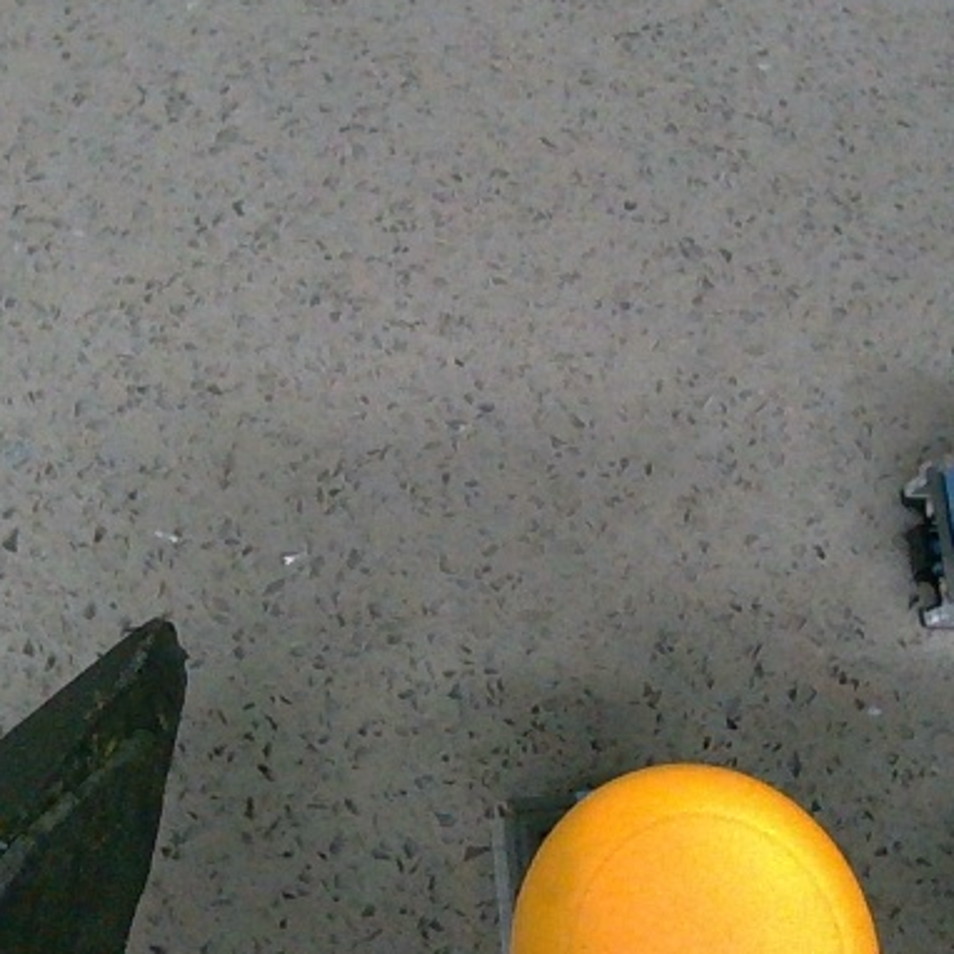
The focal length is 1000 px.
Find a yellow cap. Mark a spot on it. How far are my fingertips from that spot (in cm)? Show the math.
Where the fingertips would meet: at (581, 636), depth ~ 10.2 cm
Yellow cap: at (695, 900), depth ~ 9.4 cm
Ahead = object depth - fingertip depth = 9.4 - 10.2 = -0.8 cm
Right of the fingertips ~ 1.0 cm
Down from the fingertips ~ 2.3 cm
Distance = sqrt(ahead**2 + right**2 + down**2) = sqrt((-0.8)**2 + 1.0**2 + 2.3**2) = 2.6 cm
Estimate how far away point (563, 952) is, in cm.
9.2
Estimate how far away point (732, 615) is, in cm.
19.0
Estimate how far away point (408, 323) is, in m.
0.209
